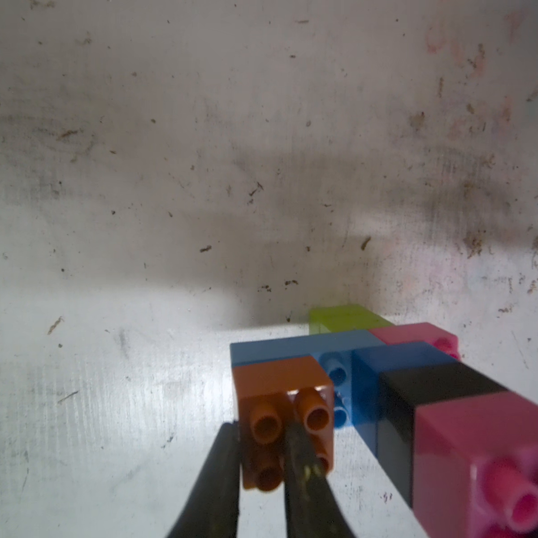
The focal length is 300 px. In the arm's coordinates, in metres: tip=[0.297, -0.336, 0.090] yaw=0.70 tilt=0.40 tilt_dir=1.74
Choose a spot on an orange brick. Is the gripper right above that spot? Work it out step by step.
Orange brick: pixel (285, 393)
Going straight down, the gripper lands at: (262, 438)
Gap right in the picture ≈ 0.006 m
Gap up in the picture ≈ 0.017 m
Picture right, in the arm's axes = (cos(yaw), sin(yaw)) = (cos(0.70), sin(0.70)) = (0.765, 0.644)
Picture up, in the arm's axes = (-sin(yaw), cos(yaw)) = (-0.644, 0.765)
Move = gap right · picture right + gap up · picture up = 0.006 · (0.765, 0.644) + 0.017 · (-0.644, 0.765) = (-0.006, 0.017) m
Target = tip + move = (0.297, -0.336) + (-0.006, 0.017) = (0.291, -0.319) m
Distance to move = √((-0.006)² + 0.017²) = 0.018 m
Lined up (within 0.02 m)? 0.018 < 0.02, so yes
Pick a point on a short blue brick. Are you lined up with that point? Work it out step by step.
Short blue brick: pixel (372, 361)
Going straight down, the gripper lands at: (262, 438)
Gap right in the picture ≈ 0.040 m
Gap up in the picture ≈ 0.019 m
Picture right, in the arm's axes = (cos(yaw), sin(yaw)) = (cos(0.70), sin(0.70)) = (0.765, 0.644)
Picture up, in the arm's axes = (-sin(yaw), cos(yaw)) = (-0.644, 0.765)
Move = gap right · picture right + gap up · picture up = 0.040 · (0.765, 0.644) + 0.019 · (-0.644, 0.765) = (0.018, 0.040) m
Target = tip + move = (0.297, -0.336) + (0.018, 0.040) = (0.315, -0.296) m
Distance to move = √(0.018² + 0.040²) = 0.044 m
Lined up (within 0.02 m)? 0.044 ≥ 0.02, so no
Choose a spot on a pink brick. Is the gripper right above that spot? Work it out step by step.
Pink brick: pixel (492, 447)
Going straight down, the gripper lands at: (262, 438)
Gap right in the picture ≈ 0.042 m
Gap up in the picture ≈ 0.018 m, ignoring height (the point only appears below the landing spot because of the viewpoint)
Picture right, in the arm's axes = (cos(yaw), sin(yaw)) = (cos(0.70), sin(0.70)) = (0.765, 0.644)
Picture up, in the arm's axes = (-sin(yaw), cos(yaw)) = (-0.644, 0.765)
Move = gap right · picture right + gap up · picture up = 0.042 · (0.765, 0.644) + 0.018 · (-0.644, 0.765) = (0.021, 0.041) m
Target = tip + move = (0.297, -0.336) + (0.021, 0.041) = (0.318, -0.295) m
Distance to move = √(0.021² + 0.041²) = 0.046 m
Lined up (within 0.02 m)? 0.046 ≥ 0.02, so no
